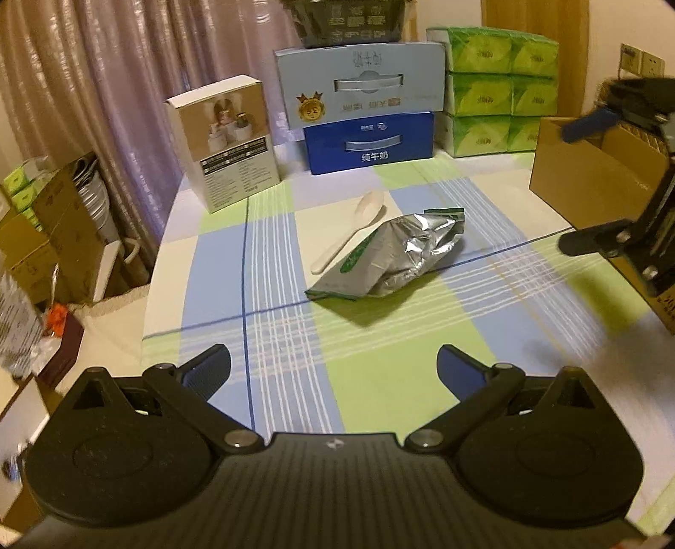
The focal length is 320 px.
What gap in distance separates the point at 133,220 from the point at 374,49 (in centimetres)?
141.2

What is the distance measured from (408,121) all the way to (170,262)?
428 mm

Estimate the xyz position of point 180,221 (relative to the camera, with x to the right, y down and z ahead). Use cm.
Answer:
(-25.1, -8.4, 45.9)

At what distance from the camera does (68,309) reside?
63.6cm

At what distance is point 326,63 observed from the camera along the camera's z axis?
388mm

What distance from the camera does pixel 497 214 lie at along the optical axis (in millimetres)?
398

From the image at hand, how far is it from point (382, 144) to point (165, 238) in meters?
0.377

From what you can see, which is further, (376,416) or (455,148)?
(455,148)

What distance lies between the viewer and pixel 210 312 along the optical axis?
1.061 ft

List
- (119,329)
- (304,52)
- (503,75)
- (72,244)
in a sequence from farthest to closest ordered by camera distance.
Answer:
(72,244)
(119,329)
(503,75)
(304,52)

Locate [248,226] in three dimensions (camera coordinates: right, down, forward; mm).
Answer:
(-124, -67, 429)

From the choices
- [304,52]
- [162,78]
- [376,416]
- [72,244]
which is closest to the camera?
[376,416]

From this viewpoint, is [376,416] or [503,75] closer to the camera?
[376,416]

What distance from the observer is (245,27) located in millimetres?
1009

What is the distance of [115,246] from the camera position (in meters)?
1.058

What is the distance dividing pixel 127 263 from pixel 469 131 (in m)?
1.334

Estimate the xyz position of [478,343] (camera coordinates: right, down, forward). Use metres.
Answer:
(0.129, 0.063, 0.266)

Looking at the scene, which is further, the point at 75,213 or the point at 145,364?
the point at 75,213

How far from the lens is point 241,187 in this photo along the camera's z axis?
468 millimetres

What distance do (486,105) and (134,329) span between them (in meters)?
0.896

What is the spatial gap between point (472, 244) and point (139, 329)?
2.378ft

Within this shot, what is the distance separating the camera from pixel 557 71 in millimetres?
412

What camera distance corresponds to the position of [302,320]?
307 mm
